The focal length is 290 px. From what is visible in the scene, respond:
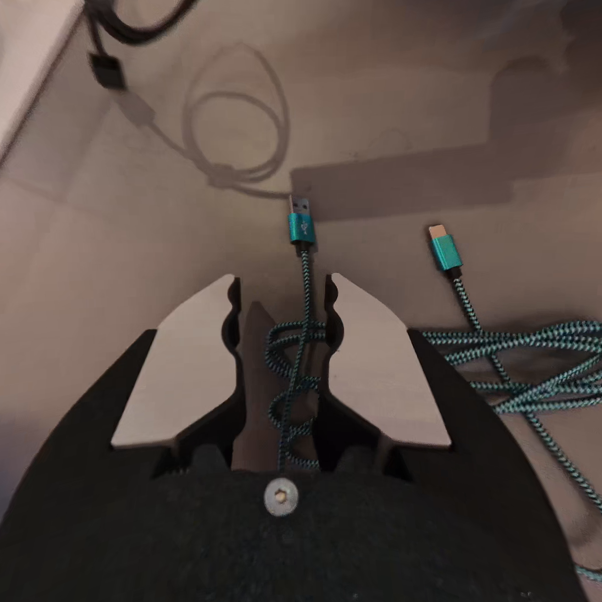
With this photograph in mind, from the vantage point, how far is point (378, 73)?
17.0cm

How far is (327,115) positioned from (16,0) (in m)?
0.264

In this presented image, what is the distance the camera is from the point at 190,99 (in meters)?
0.182

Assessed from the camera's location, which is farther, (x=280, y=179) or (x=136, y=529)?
(x=280, y=179)

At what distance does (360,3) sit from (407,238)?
152mm

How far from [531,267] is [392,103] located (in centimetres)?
11.7

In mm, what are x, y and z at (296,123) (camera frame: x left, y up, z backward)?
(4, 109, -172)

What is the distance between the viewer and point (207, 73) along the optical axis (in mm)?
183

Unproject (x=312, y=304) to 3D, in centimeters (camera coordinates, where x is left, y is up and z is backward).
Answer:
(-0.6, -0.1, -16.0)

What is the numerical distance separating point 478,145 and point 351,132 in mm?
68

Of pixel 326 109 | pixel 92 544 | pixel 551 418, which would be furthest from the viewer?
pixel 326 109

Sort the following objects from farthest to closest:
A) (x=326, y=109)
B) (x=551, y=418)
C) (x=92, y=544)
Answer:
(x=326, y=109)
(x=551, y=418)
(x=92, y=544)

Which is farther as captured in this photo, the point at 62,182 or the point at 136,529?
the point at 62,182

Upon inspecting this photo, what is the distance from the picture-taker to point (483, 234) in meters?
0.154

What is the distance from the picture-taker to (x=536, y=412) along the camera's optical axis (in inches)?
5.61

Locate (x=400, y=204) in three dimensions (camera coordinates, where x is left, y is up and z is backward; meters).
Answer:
(-0.054, 0.054, -0.161)

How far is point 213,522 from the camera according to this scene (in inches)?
1.79

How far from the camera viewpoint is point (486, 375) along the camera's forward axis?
0.482 feet

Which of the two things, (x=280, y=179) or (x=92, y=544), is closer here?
(x=92, y=544)

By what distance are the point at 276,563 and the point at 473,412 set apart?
0.175ft

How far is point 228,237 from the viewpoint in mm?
170

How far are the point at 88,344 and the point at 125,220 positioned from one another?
82 millimetres

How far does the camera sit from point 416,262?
0.513ft
